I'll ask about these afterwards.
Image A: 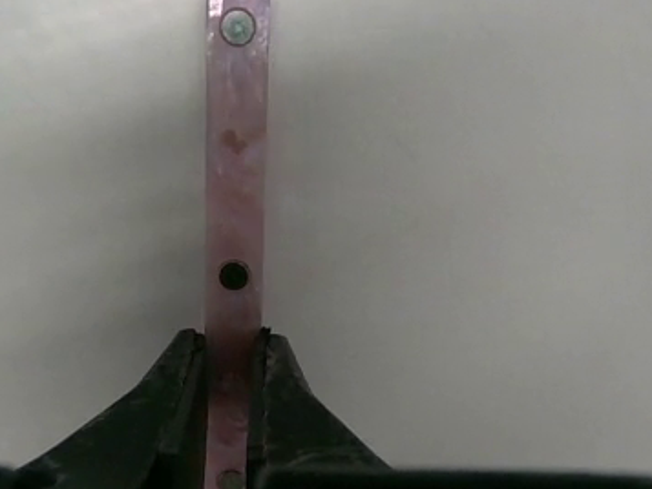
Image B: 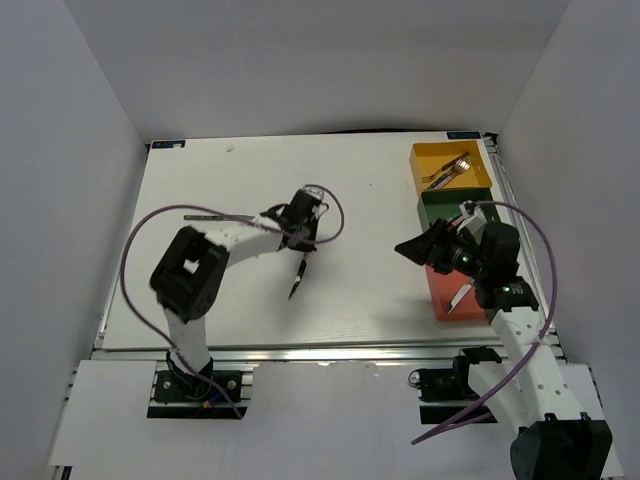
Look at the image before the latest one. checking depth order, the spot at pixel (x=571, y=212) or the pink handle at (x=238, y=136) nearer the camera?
The pink handle at (x=238, y=136)

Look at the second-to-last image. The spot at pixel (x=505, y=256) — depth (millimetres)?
Approx. 167 millimetres

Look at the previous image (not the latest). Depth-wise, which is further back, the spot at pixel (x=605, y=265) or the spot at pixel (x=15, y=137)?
The spot at pixel (x=605, y=265)

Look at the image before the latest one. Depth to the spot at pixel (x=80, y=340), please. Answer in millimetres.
Approx. 156 millimetres

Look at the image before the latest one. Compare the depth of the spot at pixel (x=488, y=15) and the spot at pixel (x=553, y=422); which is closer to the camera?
The spot at pixel (x=488, y=15)

